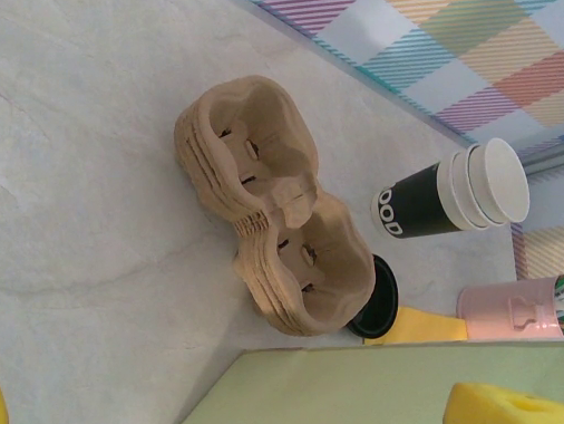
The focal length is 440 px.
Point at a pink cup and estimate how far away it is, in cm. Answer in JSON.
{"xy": [507, 311], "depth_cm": 54.0}
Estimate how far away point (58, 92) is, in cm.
34.5
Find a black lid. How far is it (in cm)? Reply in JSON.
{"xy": [376, 318], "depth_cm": 46.8}
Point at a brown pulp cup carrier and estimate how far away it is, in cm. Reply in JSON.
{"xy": [246, 151], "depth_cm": 38.8}
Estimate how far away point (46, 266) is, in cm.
31.3
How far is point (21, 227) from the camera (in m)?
0.309
